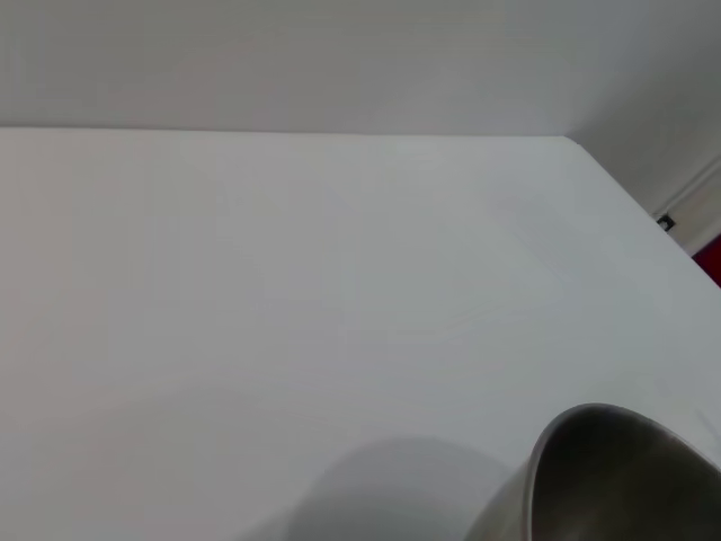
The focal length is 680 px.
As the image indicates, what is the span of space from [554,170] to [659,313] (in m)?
0.159

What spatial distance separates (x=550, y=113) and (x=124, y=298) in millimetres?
412

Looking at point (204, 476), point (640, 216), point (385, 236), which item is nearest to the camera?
point (204, 476)

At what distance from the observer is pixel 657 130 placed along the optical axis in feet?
2.340

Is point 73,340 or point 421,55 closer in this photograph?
point 73,340

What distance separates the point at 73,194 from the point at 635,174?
644 mm

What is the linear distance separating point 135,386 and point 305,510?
8.7cm

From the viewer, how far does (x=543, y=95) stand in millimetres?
555

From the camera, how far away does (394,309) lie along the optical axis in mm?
386

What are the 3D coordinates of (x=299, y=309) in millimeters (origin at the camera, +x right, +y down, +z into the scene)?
(-28, 19, 355)

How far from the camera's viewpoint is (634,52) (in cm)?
56.5

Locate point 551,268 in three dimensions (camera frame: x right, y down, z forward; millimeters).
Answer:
(140, -3, 487)

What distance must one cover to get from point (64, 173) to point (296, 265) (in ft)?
0.413

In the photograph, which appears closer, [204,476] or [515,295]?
[204,476]

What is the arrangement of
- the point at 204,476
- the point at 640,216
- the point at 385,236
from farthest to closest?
the point at 640,216 → the point at 385,236 → the point at 204,476

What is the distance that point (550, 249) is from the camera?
1.657 feet

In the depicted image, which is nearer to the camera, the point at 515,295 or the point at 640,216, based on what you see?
the point at 515,295

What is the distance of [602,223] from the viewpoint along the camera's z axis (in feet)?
1.891

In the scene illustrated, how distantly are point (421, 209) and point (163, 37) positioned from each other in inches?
7.88

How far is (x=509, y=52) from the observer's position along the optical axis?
1.586 feet

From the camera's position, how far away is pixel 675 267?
22.90 inches

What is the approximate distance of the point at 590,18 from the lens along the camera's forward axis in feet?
1.619

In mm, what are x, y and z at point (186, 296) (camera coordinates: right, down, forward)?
(-79, 11, 328)
